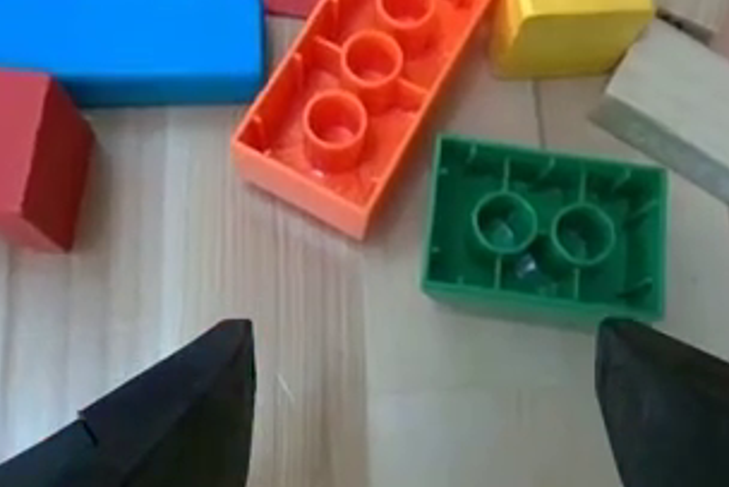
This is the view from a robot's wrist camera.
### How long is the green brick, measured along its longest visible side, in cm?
4.8 centimeters

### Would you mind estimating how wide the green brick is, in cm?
3.3 centimeters

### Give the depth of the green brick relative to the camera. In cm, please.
15.7 centimeters

